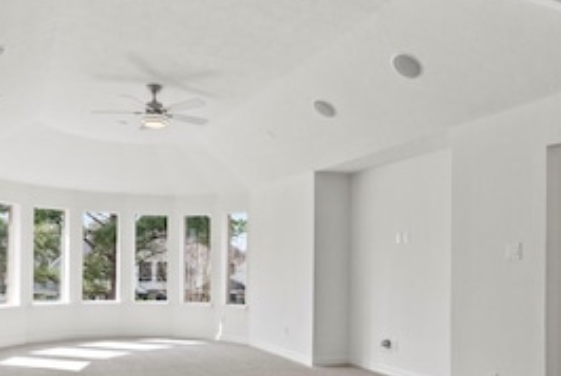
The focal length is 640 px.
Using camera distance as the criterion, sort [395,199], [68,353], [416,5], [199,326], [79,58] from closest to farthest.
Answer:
[416,5]
[79,58]
[395,199]
[68,353]
[199,326]

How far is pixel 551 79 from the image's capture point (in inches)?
169

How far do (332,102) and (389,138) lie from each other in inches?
25.7

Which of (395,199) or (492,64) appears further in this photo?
(395,199)

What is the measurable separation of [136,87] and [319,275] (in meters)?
3.09

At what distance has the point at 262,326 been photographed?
9.12 m

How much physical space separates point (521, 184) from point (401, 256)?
95.6 inches

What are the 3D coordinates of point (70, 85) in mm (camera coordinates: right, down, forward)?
(-2074, -989, 6503)

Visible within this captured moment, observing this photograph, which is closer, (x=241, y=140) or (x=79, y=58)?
(x=79, y=58)

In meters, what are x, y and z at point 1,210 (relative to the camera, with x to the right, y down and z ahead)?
(-4.16, 0.36, 9.61)

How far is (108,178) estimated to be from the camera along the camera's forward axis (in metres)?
10.1

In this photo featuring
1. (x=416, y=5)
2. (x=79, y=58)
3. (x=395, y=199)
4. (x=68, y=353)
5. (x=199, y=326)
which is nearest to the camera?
(x=416, y=5)

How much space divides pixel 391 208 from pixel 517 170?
2530 millimetres

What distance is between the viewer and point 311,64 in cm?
561

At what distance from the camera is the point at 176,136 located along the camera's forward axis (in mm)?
9119

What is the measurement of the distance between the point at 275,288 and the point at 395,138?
351 centimetres

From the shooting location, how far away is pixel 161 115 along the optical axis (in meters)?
6.34

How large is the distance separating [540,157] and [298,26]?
198 cm

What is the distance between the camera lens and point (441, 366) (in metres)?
6.13

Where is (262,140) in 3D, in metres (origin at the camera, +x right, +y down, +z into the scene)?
(-0.21, -0.55, 7.78)

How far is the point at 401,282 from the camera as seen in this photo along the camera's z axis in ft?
22.7

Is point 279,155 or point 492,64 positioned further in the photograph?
point 279,155

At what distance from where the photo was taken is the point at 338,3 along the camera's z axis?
4365mm
